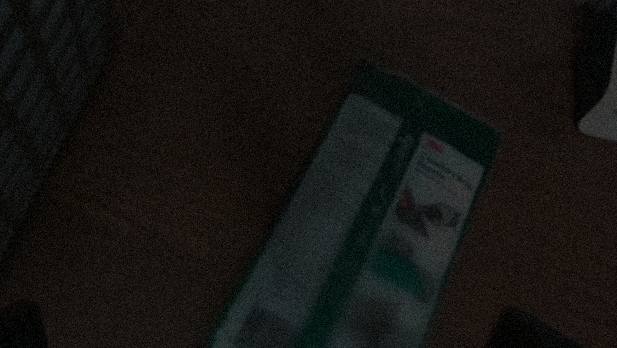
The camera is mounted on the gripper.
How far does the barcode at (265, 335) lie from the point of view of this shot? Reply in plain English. The scene depth at the barcode at (265, 335) is 370 mm.
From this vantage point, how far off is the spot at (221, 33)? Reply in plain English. The distance between the lens and the spot at (221, 33) is 472 mm.
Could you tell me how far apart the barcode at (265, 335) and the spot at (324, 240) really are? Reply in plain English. As the crow flies, the barcode at (265, 335) to the spot at (324, 240) is 80 mm.
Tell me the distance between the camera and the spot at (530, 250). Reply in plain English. From the look of it, the spot at (530, 250) is 461 mm from the camera.
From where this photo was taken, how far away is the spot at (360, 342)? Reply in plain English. The range from the camera to the spot at (360, 342) is 385 mm.
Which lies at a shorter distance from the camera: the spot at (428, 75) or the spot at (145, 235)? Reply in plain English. Of the spot at (428, 75) and the spot at (145, 235), nearest the camera position is the spot at (145, 235).
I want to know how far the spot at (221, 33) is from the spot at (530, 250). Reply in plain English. The 3D distance between the spot at (221, 33) and the spot at (530, 250) comes to 315 mm.
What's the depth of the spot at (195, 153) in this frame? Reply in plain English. In this image, the depth of the spot at (195, 153) is roughly 435 mm.
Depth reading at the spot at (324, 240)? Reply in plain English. The spot at (324, 240) sits 405 mm from the camera.
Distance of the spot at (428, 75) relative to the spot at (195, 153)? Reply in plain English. The distance of the spot at (195, 153) from the spot at (428, 75) is about 218 mm.
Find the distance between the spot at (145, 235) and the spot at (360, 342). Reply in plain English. The 3D distance between the spot at (145, 235) and the spot at (360, 342) comes to 173 mm.
